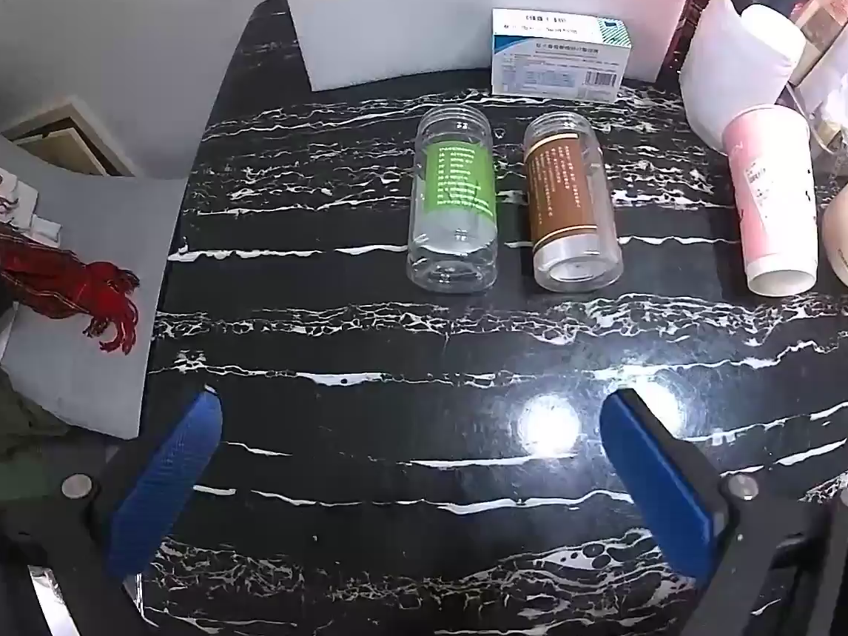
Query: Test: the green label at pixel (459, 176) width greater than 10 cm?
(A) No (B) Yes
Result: (A)
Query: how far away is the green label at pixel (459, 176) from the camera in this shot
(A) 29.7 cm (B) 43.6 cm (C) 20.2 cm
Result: (A)
